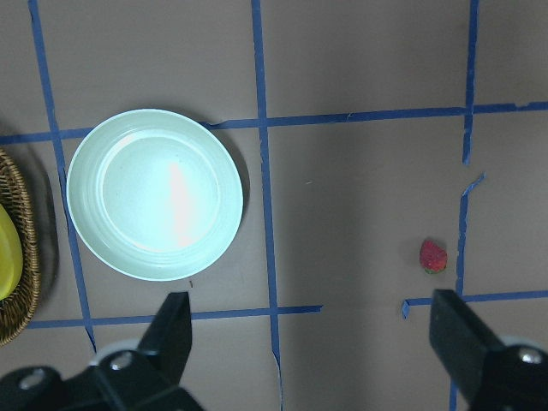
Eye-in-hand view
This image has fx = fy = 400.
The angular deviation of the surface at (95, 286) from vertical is 90 deg.
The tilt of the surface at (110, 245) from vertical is 68 deg.
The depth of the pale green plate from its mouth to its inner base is 0.6 inches.
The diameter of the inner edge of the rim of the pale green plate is 7.4 inches.
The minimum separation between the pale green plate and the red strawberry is 8.7 inches.
